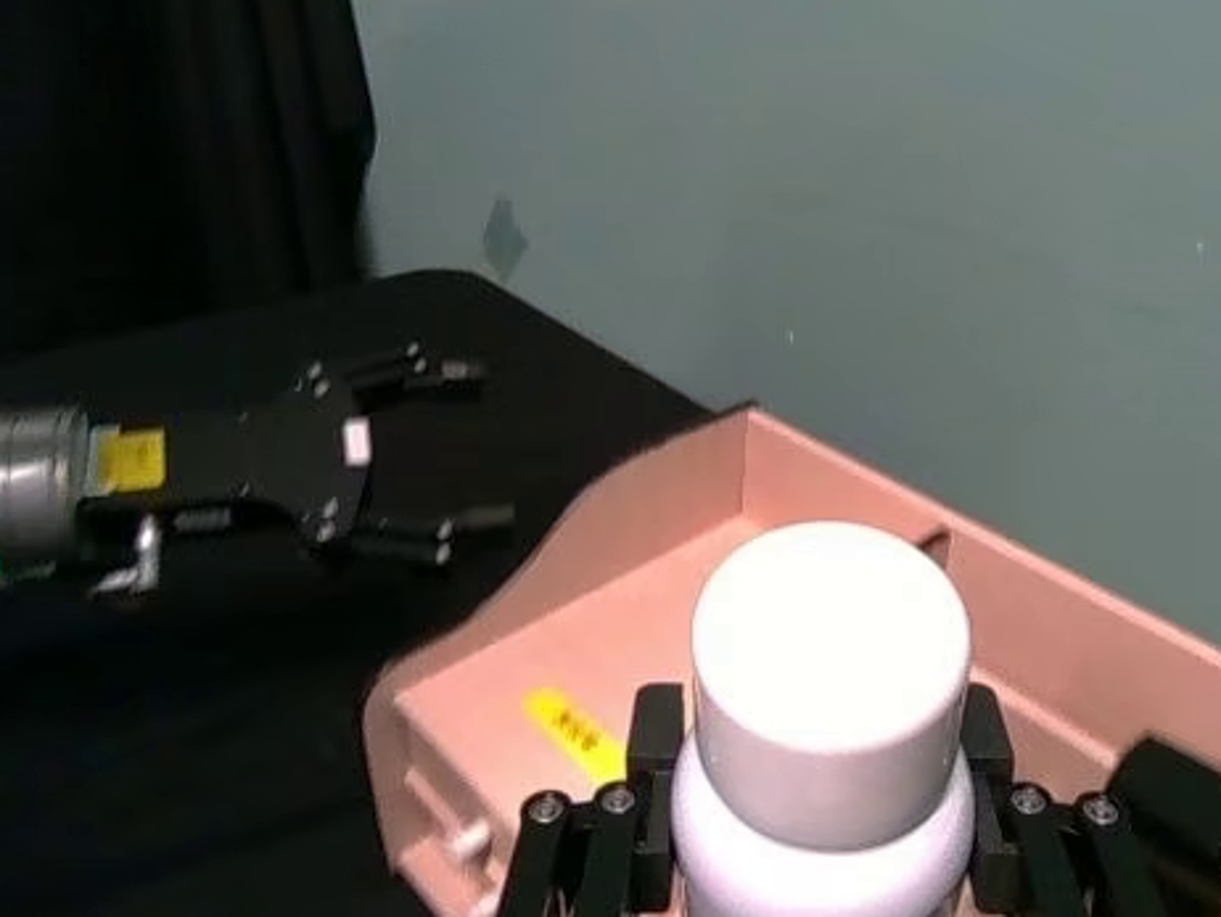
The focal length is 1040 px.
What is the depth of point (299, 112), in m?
0.948
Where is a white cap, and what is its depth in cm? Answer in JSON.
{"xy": [831, 630], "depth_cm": 12.4}
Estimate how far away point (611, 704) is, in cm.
36.5
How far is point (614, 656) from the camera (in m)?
0.386
